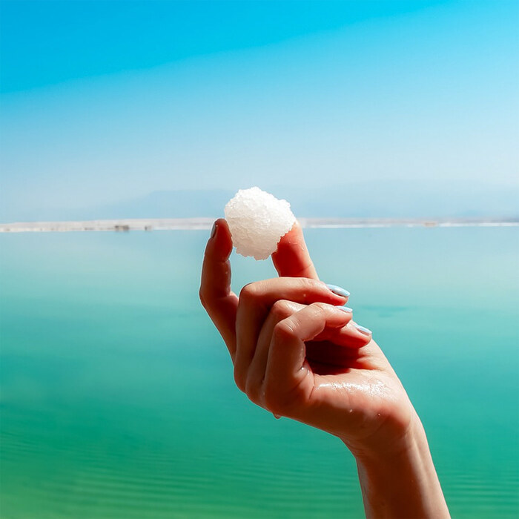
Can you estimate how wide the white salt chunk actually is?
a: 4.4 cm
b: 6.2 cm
a
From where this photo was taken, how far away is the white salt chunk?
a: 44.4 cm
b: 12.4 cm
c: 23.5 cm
a
